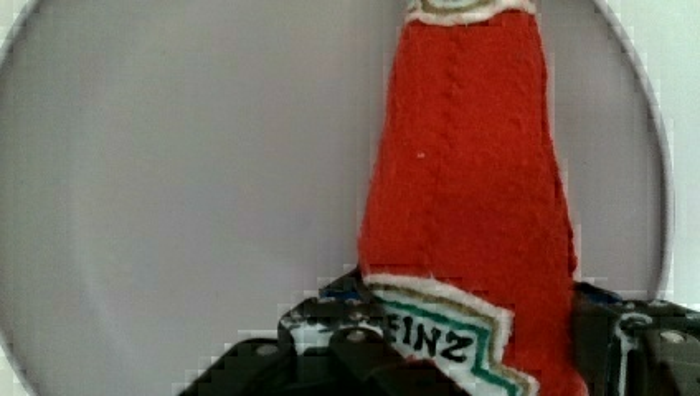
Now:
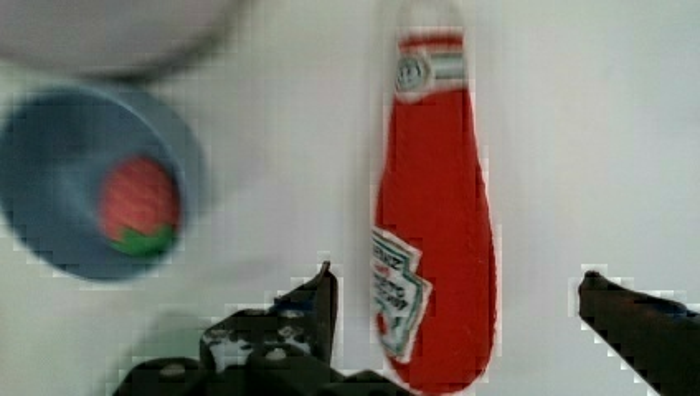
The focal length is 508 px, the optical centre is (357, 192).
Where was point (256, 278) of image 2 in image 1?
out of view
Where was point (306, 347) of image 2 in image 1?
on the gripper
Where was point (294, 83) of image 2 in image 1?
out of view
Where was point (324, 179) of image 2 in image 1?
out of view
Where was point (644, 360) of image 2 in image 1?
on the gripper
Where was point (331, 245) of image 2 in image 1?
out of view
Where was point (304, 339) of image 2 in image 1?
on the gripper
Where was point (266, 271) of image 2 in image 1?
out of view
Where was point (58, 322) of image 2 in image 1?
out of view
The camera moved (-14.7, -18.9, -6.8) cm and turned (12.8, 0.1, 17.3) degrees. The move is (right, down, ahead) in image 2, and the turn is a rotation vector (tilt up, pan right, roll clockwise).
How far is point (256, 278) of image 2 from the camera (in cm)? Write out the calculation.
In image 1: out of view, so can't triangulate
Depth ≈ 29.0 cm
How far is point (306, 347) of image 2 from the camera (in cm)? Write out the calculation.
In image 1: it moves with the camera, so can't triangulate
Depth ≈ 10.7 cm
